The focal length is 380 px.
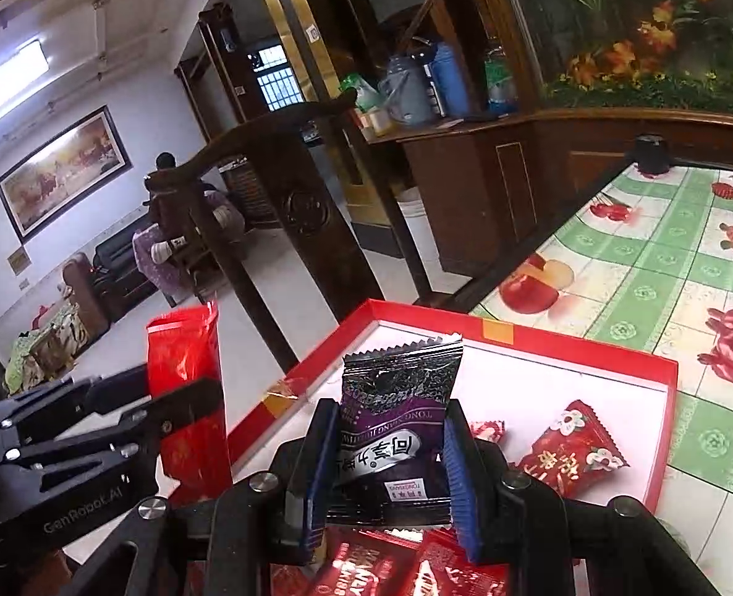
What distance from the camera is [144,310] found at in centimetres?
345.5

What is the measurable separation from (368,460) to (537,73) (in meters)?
1.524

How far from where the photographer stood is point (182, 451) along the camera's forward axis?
164 mm

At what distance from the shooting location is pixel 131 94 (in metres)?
3.612

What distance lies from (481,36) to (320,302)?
163.0 cm

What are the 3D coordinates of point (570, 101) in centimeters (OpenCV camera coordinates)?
(72.8, -72.5, 110.1)

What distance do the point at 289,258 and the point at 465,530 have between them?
120.49 inches

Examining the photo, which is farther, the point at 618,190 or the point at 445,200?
the point at 445,200

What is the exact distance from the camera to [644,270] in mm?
294

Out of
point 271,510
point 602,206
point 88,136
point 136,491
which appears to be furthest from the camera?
point 88,136

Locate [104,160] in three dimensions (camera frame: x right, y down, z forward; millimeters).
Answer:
(-3267, -1724, 3682)

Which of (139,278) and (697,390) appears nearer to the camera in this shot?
(697,390)

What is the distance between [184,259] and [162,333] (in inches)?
119.74

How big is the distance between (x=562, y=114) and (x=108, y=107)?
193.07 inches

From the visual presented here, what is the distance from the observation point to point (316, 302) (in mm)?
2207

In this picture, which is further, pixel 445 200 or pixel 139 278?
pixel 139 278

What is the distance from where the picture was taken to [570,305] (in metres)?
0.302

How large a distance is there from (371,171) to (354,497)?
0.723 meters

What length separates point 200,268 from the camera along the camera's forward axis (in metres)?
3.075

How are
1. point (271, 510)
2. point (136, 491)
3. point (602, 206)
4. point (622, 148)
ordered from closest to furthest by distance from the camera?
point (271, 510)
point (136, 491)
point (602, 206)
point (622, 148)

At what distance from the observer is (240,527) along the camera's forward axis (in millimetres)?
62

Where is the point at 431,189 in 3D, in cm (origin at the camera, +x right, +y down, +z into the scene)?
(29.4, -49.7, 167.2)

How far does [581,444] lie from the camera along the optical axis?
6.06 inches
